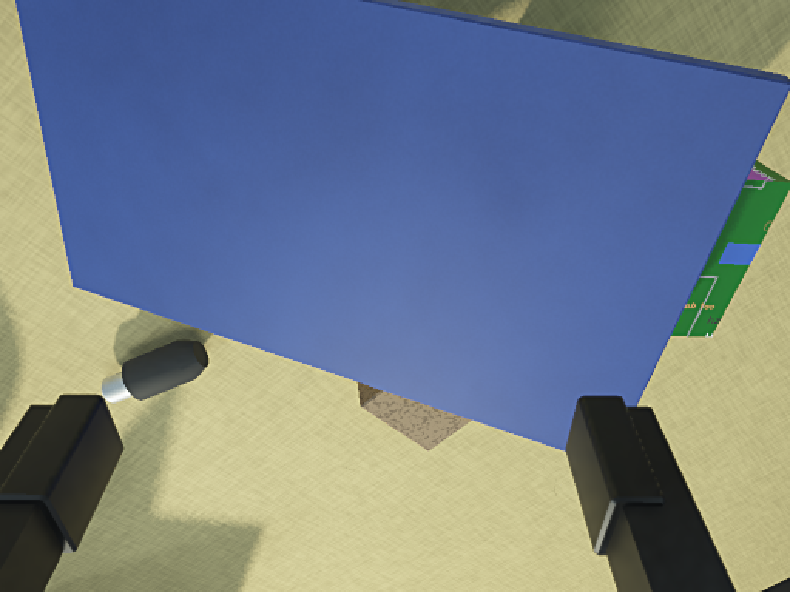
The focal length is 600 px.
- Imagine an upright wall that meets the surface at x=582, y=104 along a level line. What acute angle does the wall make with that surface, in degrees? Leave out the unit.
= 64
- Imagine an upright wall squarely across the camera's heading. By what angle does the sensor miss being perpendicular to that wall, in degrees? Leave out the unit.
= 35
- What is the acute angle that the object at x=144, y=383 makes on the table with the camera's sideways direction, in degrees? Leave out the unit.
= 21
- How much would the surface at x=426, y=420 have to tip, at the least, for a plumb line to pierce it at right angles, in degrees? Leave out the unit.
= 0
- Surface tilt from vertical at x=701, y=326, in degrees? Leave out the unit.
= 90
